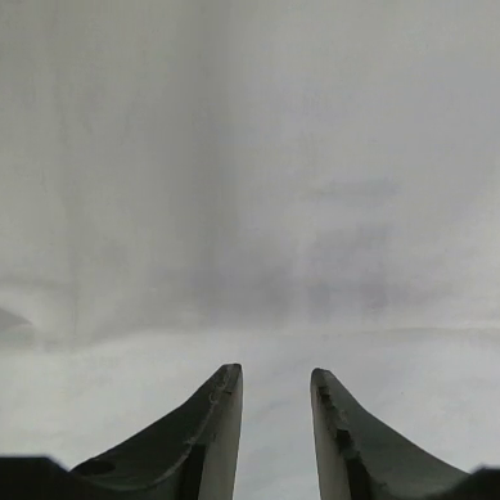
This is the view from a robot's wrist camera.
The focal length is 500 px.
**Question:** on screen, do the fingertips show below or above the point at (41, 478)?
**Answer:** above

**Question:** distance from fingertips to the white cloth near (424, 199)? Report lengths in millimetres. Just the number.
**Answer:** 82

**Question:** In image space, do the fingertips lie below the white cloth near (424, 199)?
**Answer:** yes

